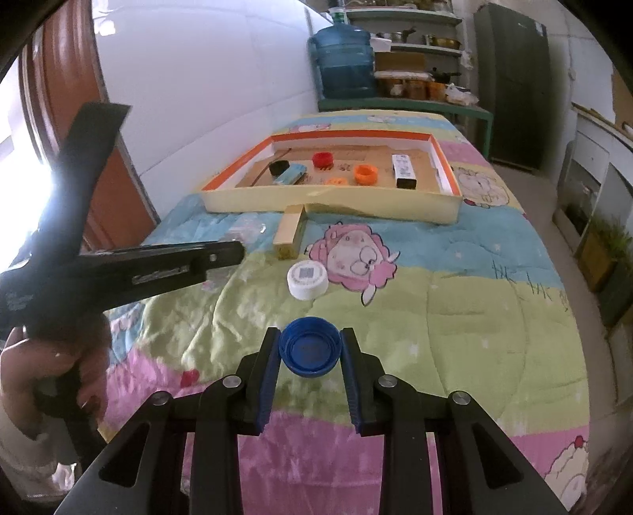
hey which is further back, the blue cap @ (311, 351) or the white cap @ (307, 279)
The white cap

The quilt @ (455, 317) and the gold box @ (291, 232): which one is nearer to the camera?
The quilt

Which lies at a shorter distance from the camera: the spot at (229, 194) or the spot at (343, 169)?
The spot at (229, 194)

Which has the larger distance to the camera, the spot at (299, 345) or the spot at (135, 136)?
The spot at (135, 136)

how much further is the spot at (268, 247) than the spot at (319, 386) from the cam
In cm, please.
9.5 cm

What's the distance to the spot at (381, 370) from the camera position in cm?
8.3 cm

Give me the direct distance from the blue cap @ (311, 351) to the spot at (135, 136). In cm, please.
37.1 cm

